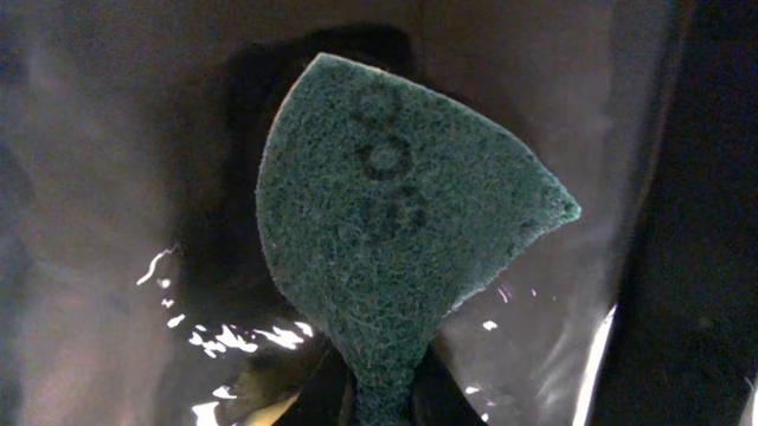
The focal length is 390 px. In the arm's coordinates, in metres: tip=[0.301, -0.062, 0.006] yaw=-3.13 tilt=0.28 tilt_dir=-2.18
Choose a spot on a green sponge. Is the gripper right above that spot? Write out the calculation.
Green sponge: at (409, 197)
Where the gripper would land: (377, 349)
Error right in the image ≈ 0.004 m
Error up in the image ≈ 0.040 m
Image right, in the arm's axes = (cos(yaw), sin(yaw)) = (cos(-3.13), sin(-3.13)) = (-1.000, -0.012)
Image up, in the arm's axes = (-sin(yaw), cos(yaw)) = (0.012, -1.000)
Move = error right · image right + error up · image up = 0.004 · (-1.000, -0.012) + 0.040 · (0.012, -1.000) = (-0.004, -0.040) m
Target = tip + move = (0.301, -0.062) + (-0.004, -0.040) = (0.297, -0.102) m
Length of the move = √((-0.004)² + (-0.040)²) = 0.040 m
Lined up (within 0.02 m)? 0.040 ≥ 0.02, so no
